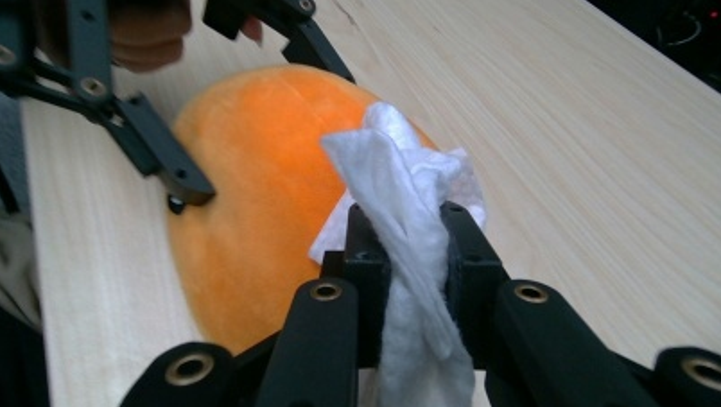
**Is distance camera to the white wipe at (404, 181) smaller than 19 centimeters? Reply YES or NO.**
YES.

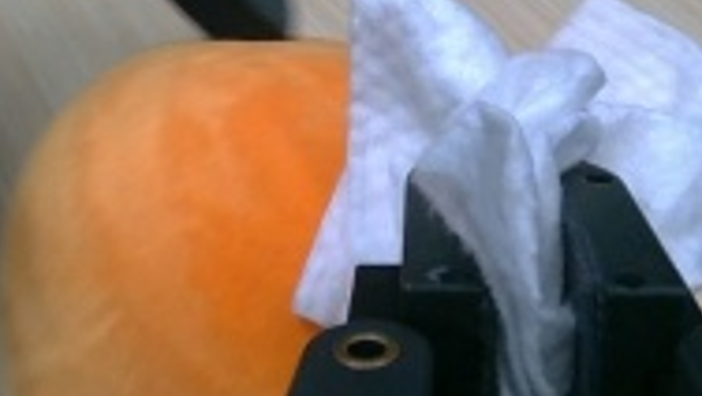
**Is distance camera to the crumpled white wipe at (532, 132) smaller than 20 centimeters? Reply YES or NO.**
YES.

